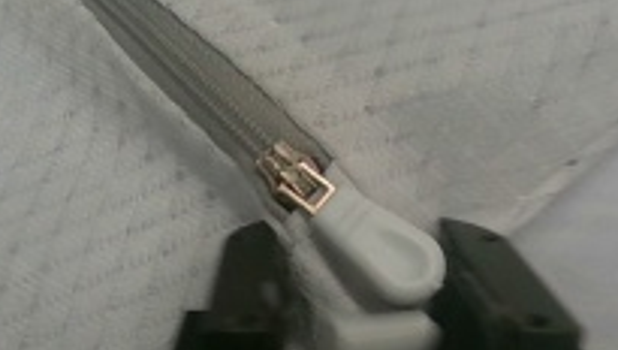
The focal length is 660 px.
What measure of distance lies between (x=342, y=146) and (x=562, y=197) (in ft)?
0.14

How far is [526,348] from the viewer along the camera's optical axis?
0.243 feet

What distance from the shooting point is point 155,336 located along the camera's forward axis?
0.374 feet

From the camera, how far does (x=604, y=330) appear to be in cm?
12.7

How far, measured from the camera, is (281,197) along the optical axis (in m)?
0.11

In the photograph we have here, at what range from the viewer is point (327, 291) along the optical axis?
0.10m

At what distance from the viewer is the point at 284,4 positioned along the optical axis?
0.14 m

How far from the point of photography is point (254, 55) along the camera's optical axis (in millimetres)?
131

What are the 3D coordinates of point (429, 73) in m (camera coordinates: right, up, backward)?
(0.024, 0.019, -0.131)

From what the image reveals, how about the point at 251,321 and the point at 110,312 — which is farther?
the point at 110,312

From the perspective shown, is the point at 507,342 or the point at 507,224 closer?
the point at 507,342

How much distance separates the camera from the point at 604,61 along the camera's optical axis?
0.14 meters

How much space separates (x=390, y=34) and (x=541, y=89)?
0.108ft

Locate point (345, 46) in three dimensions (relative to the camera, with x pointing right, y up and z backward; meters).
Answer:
(0.007, 0.025, -0.135)

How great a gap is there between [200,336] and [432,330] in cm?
3.5

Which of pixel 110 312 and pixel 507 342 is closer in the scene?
pixel 507 342

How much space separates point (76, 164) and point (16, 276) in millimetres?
26

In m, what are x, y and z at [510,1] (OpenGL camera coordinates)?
(0.042, 0.035, -0.140)

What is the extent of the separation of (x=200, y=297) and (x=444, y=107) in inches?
2.30

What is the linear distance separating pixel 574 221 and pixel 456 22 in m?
0.05

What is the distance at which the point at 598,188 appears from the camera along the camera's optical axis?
13.5 cm
